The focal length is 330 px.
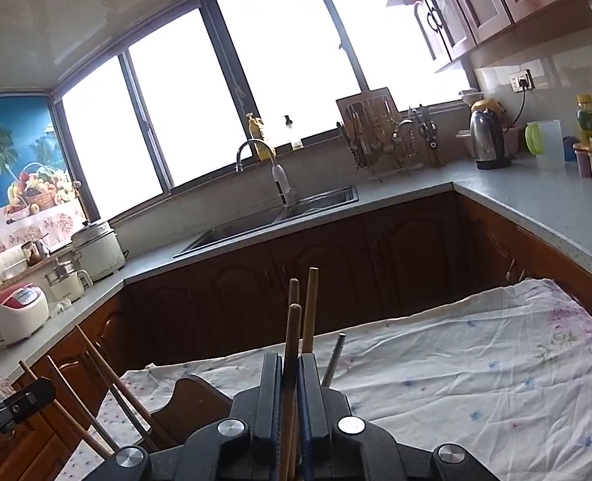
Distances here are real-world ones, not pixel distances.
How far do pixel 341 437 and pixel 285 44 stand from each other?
198.8cm

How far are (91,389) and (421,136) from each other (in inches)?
68.56

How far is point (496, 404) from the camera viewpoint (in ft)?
0.866

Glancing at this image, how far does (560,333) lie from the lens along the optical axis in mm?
303

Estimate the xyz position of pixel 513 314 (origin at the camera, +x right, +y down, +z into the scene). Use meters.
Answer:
(0.302, 0.093, 0.375)

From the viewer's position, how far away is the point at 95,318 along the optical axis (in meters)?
1.123

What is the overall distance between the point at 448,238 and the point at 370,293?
1.207 feet

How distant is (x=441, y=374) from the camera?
1.113 ft

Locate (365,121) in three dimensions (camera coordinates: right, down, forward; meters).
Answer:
(0.310, -0.540, 1.391)

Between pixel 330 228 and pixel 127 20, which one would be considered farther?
pixel 127 20

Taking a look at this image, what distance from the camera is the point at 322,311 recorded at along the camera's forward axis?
1280 mm

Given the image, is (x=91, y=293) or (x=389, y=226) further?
(x=91, y=293)

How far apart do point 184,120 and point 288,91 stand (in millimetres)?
658

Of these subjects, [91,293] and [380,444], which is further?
[91,293]

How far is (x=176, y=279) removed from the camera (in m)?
1.304

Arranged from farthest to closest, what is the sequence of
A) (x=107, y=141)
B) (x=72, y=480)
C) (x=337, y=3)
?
(x=107, y=141) > (x=337, y=3) > (x=72, y=480)

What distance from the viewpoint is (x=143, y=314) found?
1.382 metres

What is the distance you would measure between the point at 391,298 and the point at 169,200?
1.402 meters

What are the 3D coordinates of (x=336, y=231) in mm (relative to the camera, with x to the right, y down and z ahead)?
(144, -34, 1171)

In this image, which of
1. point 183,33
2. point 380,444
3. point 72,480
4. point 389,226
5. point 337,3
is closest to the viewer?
point 380,444

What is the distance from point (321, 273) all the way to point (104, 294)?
90.1cm

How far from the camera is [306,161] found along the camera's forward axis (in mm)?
1690

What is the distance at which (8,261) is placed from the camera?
1225 mm
